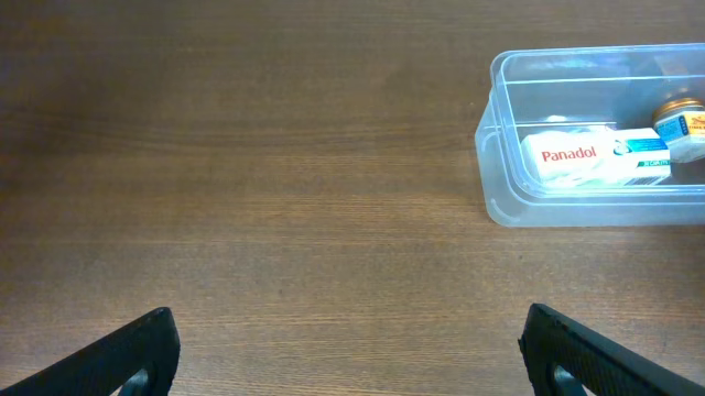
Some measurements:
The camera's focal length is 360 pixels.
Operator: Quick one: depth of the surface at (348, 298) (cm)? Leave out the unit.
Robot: 31.9
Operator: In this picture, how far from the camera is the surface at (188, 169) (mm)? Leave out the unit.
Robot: 374
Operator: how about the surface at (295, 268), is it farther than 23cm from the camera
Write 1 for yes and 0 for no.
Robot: 1
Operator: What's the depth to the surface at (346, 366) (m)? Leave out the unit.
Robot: 0.297
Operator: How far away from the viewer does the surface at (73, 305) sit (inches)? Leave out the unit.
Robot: 12.6
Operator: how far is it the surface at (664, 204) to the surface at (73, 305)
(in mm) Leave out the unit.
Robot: 524
